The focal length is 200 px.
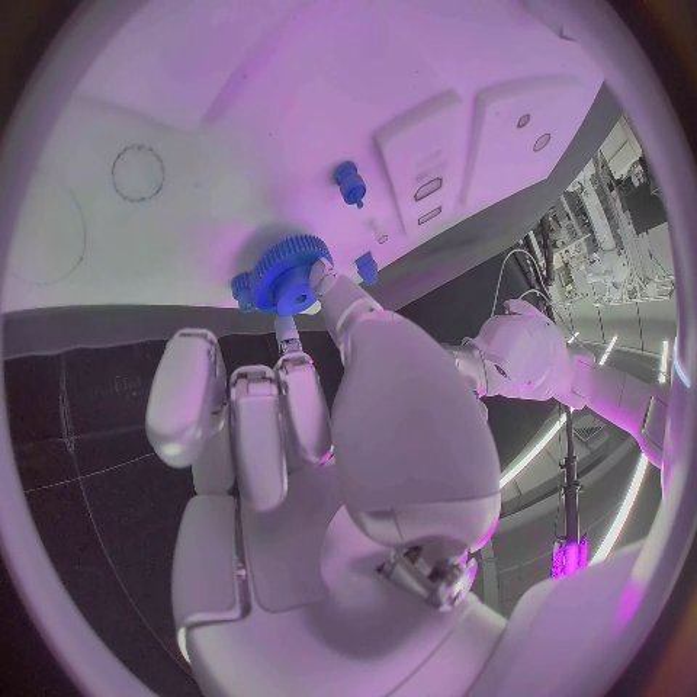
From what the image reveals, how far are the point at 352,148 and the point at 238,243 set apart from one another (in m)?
0.080

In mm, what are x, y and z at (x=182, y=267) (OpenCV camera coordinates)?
(-100, -40, 95)

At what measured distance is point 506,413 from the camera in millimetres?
863

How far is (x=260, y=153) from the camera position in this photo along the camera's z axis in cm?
6.5

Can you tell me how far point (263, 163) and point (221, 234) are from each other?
0.043 m

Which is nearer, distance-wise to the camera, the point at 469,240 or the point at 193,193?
the point at 193,193

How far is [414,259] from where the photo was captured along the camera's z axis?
0.867 feet

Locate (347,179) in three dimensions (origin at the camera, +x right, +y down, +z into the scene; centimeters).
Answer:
(0.3, -7.2, 9.0)

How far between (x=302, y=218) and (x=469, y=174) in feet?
0.442

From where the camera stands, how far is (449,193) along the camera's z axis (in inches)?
5.13

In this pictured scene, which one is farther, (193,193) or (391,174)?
(391,174)

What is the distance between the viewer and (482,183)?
12.5 cm

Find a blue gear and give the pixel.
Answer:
(283,275)

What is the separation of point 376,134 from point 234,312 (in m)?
0.182

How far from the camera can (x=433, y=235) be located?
21.2 cm

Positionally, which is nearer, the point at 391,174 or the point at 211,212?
the point at 211,212

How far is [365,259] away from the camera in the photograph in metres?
0.195

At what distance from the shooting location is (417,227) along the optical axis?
0.547 ft
